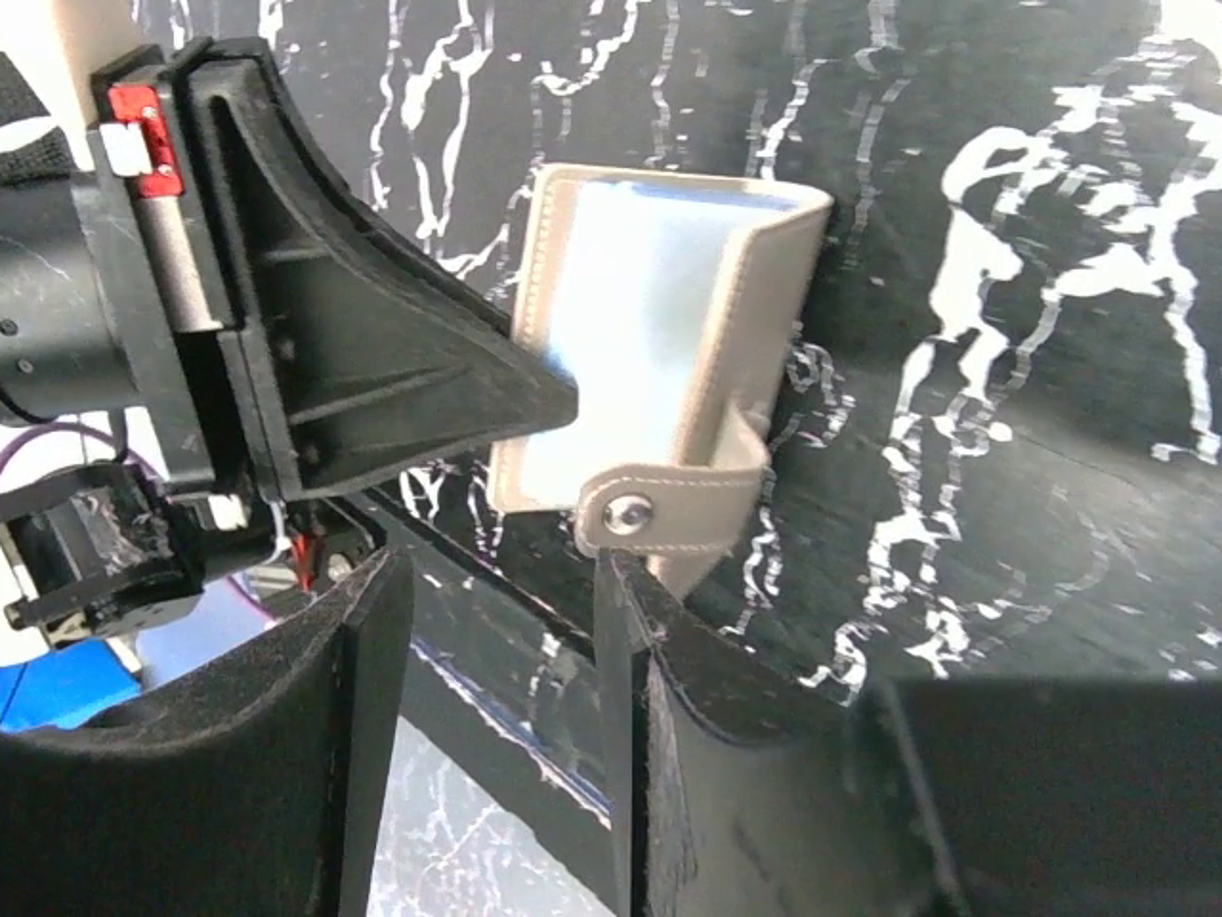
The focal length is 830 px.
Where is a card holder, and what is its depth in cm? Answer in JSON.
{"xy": [667, 253], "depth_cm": 20.6}
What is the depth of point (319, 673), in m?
0.09
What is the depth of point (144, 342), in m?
0.17
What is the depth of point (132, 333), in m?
0.17
